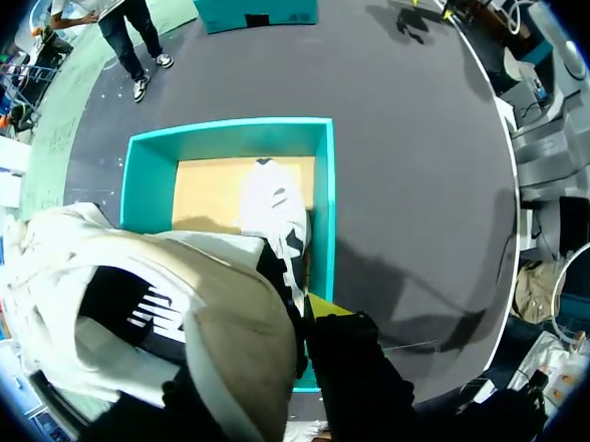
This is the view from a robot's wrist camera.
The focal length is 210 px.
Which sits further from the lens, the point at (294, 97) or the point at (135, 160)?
the point at (294, 97)
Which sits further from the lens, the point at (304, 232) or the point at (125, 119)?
the point at (125, 119)
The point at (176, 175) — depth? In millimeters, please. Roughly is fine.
370 mm
